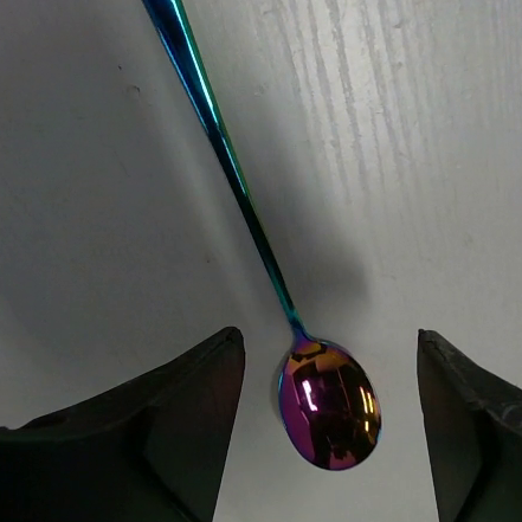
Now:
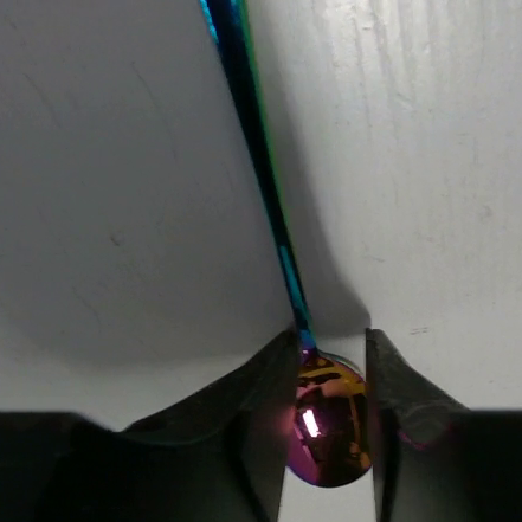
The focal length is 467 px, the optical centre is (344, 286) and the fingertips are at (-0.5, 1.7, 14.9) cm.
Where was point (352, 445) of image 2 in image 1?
[359, 424]
